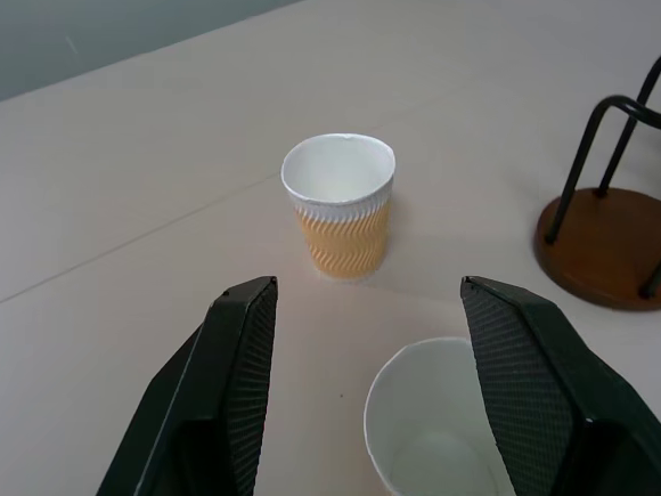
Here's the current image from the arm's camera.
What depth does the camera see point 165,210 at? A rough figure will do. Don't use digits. forty-one centimetres
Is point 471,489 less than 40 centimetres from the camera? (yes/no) yes
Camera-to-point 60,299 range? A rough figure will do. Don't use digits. thirty-five centimetres
